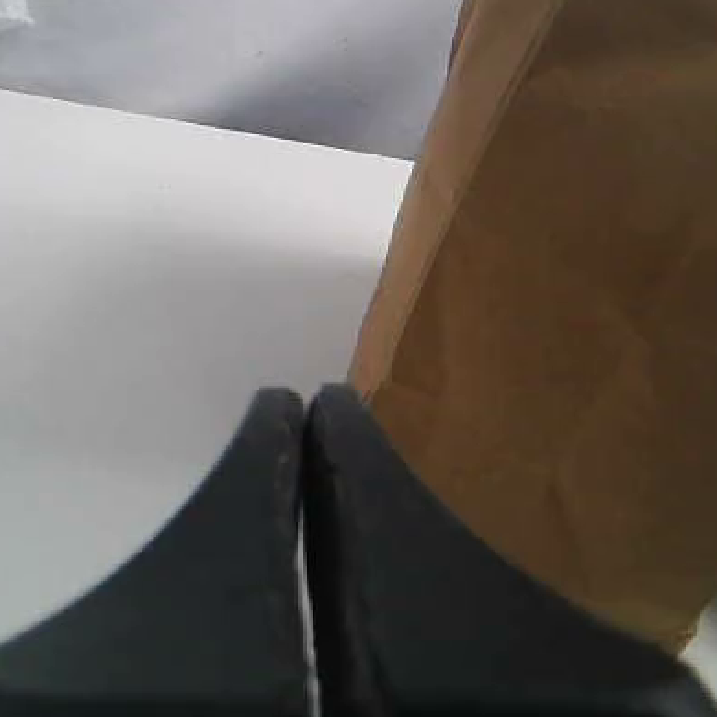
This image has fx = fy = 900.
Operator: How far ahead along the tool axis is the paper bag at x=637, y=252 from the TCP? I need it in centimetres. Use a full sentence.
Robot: Projected onto the approach axis, the distance from the fingertips to the paper bag at x=637, y=252 comes to 12.8cm.
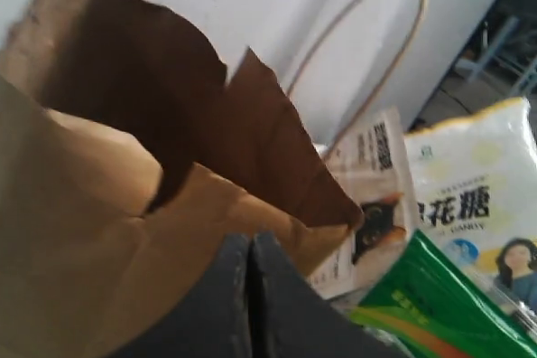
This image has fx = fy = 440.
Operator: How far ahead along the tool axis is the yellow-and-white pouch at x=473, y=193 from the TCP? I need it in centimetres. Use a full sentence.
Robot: Projected onto the approach axis, the distance from the fingertips to the yellow-and-white pouch at x=473, y=193 comes to 26.4cm.
